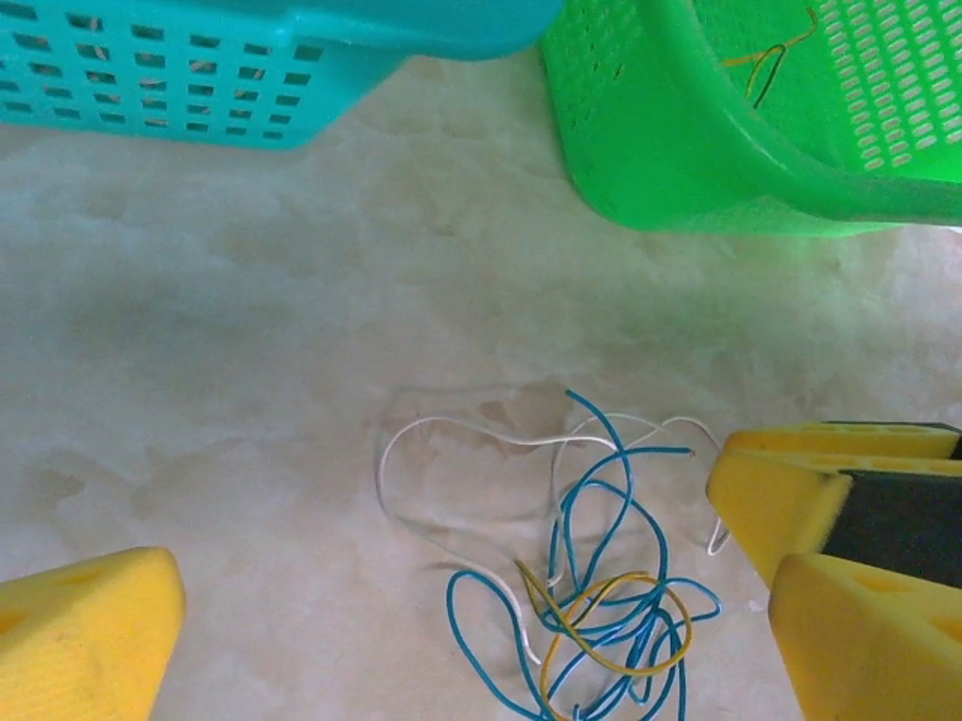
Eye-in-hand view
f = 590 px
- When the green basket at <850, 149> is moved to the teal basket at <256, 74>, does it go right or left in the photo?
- left
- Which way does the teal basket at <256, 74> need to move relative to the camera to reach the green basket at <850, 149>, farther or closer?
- farther
